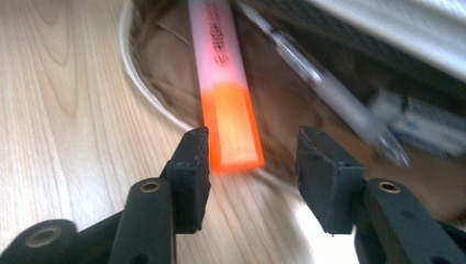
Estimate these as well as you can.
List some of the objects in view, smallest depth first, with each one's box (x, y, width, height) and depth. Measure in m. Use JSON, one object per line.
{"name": "silver pen", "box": [238, 2, 172, 166], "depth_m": 0.121}
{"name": "brown fabric basket", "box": [129, 0, 337, 221], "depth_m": 0.140}

